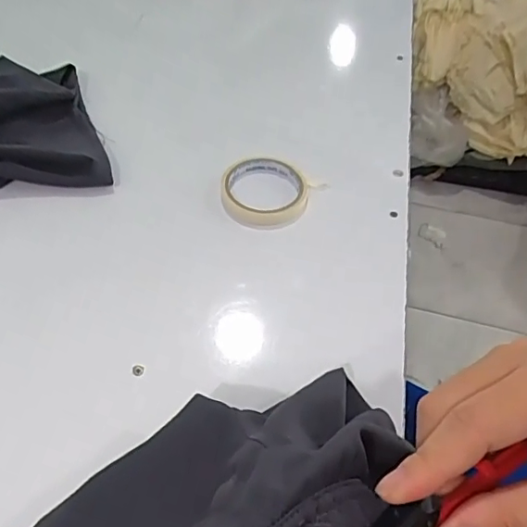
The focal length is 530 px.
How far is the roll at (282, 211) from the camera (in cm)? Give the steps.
Endpoints: (220, 187), (325, 187)
True size: about 11.0 cm
Size in the image = 325 - 220 = 105 px
Depth = focal length * true size / size in the image = 530 * 11.0 / 105 = 55.5 cm
